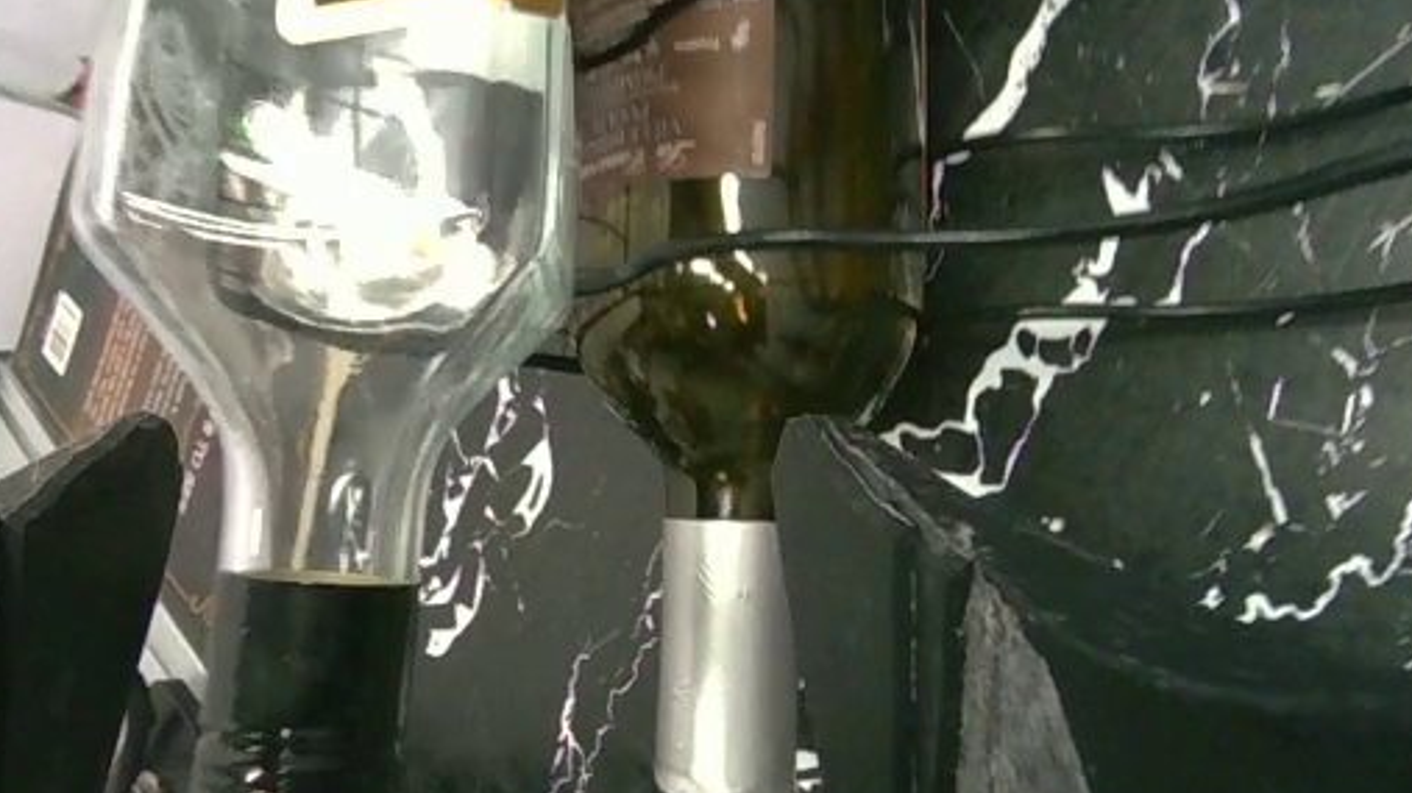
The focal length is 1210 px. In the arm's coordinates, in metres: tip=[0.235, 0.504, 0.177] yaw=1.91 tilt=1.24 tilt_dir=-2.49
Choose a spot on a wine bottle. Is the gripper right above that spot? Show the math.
Wine bottle: pixel (758, 112)
Going straight down, the gripper lands at: (992, 505)
Gap right in the image ≈ -0.005 m
Gap up in the image ≈ 0.070 m
Image right, in the arm's axes = (cos(yaw), sin(yaw)) = (cos(1.91), sin(1.91)) = (-0.333, 0.943)
Image up, in the arm's axes = (-sin(yaw), cos(yaw)) = (-0.943, -0.333)
Move = gap right * image right + gap up * image up = -0.005 * (-0.333, 0.943) + 0.070 * (-0.943, -0.333) = (-0.064, -0.028) m
Goal = tip + move = (0.235, 0.504) + (-0.064, -0.028) = (0.171, 0.476) m
Length of the move = sqrt((-0.064)^2 + (-0.028)^2) = 0.070 m
Lined up (within 0.02 m)? 0.070 >= 0.02, so no
